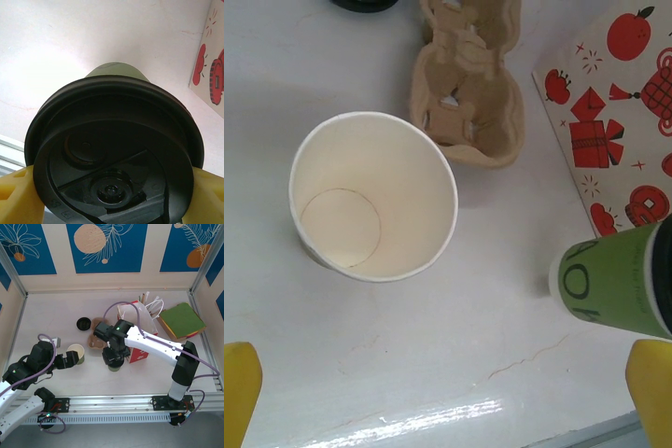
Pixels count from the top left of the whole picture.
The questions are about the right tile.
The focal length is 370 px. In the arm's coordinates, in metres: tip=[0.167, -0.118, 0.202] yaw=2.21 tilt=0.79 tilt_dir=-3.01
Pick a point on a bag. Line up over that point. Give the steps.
Bag: at (660, 103)
Where the gripper would land: (325, 325)
Error right in the image ≈ 0.230 m
Error up in the image ≈ 0.167 m
Image right, in the arm's axes = (cos(yaw), sin(yaw)) = (cos(2.21), sin(2.21)) = (-0.597, 0.803)
Image up, in the arm's axes = (-sin(yaw), cos(yaw)) = (-0.803, -0.597)
Move = error right × image right + error up × image up = 0.230 × (-0.597, 0.803) + 0.167 × (-0.803, -0.597) = (-0.271, 0.085) m
New position = tip + move = (0.167, -0.118) + (-0.271, 0.085) = (-0.104, -0.033) m
Distance to move = √((-0.271)² + 0.085²) = 0.284 m
Lined up already (within 0.02 m)? 0.284 ≥ 0.02, so no
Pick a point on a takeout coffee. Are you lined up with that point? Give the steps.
Takeout coffee: at (608, 285)
Where the gripper would land: (325, 325)
Error right in the image ≈ 0.171 m
Error up in the image ≈ 0.025 m
Image right, in the arm's axes = (cos(yaw), sin(yaw)) = (cos(2.21), sin(2.21)) = (-0.597, 0.803)
Image up, in the arm's axes = (-sin(yaw), cos(yaw)) = (-0.803, -0.597)
Move = error right × image right + error up × image up = 0.171 × (-0.597, 0.803) + 0.025 × (-0.803, -0.597) = (-0.122, 0.122) m
New position = tip + move = (0.167, -0.118) + (-0.122, 0.122) = (0.045, 0.004) m
Distance to move = √((-0.122)² + 0.122²) = 0.173 m
Lined up (within 0.02 m)? 0.173 ≥ 0.02, so no
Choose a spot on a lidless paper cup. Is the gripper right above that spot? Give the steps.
Lidless paper cup: at (371, 196)
Where the gripper would land: (325, 325)
Error right in the image ≈ 0.027 m
Error up in the image ≈ 0.096 m
Image right, in the arm's axes = (cos(yaw), sin(yaw)) = (cos(2.21), sin(2.21)) = (-0.597, 0.803)
Image up, in the arm's axes = (-sin(yaw), cos(yaw)) = (-0.803, -0.597)
Move = error right × image right + error up × image up = 0.027 × (-0.597, 0.803) + 0.096 × (-0.803, -0.597) = (-0.093, -0.036) m
New position = tip + move = (0.167, -0.118) + (-0.093, -0.036) = (0.074, -0.154) m
Distance to move = √((-0.093)² + (-0.036)²) = 0.100 m
Lined up (within 0.02 m)? 0.100 ≥ 0.02, so no
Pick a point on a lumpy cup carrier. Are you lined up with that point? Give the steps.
Lumpy cup carrier: at (468, 84)
Where the gripper would land: (325, 325)
Error right in the image ≈ 0.110 m
Error up in the image ≈ 0.205 m
Image right, in the arm's axes = (cos(yaw), sin(yaw)) = (cos(2.21), sin(2.21)) = (-0.597, 0.803)
Image up, in the arm's axes = (-sin(yaw), cos(yaw)) = (-0.803, -0.597)
Move = error right × image right + error up × image up = 0.110 × (-0.597, 0.803) + 0.205 × (-0.803, -0.597) = (-0.230, -0.034) m
New position = tip + move = (0.167, -0.118) + (-0.230, -0.034) = (-0.063, -0.152) m
Distance to move = √((-0.230)² + (-0.034)²) = 0.232 m
Lined up (within 0.02 m)? 0.232 ≥ 0.02, so no
